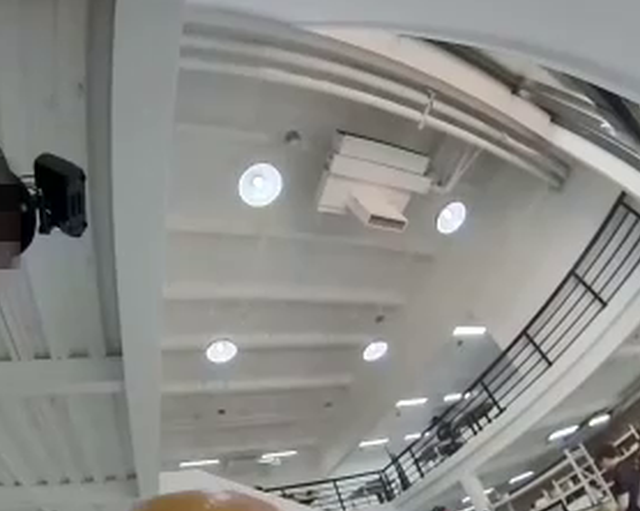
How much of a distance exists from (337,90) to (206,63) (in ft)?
4.62

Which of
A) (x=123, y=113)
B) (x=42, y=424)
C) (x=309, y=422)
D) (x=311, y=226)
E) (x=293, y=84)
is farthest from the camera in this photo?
(x=309, y=422)

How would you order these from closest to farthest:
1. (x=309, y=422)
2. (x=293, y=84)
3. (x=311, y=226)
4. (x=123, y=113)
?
(x=123, y=113), (x=293, y=84), (x=311, y=226), (x=309, y=422)

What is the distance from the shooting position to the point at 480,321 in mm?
6435

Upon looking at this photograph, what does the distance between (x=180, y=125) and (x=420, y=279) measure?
4833 mm

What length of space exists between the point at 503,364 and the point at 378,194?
3.72 metres

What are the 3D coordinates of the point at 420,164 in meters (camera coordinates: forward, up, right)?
(5.212, 1.311, 1.434)

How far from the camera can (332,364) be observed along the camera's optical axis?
6878 mm

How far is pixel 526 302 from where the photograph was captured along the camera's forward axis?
5.75 meters

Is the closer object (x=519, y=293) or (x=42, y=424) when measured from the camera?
(x=42, y=424)

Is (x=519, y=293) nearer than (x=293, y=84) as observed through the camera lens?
No

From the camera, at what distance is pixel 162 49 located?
1042 mm

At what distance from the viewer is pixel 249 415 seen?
6658 mm

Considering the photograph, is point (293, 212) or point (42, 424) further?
point (293, 212)

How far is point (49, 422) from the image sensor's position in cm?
175.4

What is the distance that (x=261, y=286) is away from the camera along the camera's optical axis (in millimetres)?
5351

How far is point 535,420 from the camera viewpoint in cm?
489.8

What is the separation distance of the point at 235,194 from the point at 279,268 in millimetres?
1382

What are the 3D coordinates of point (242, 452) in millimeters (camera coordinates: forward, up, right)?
(7206, -4683, -1694)

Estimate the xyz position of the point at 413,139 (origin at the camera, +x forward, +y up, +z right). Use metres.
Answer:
(5.098, 1.637, 1.320)

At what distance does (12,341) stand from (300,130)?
3863 millimetres

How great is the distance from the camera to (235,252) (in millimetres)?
4876

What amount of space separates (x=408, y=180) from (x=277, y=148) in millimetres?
1994
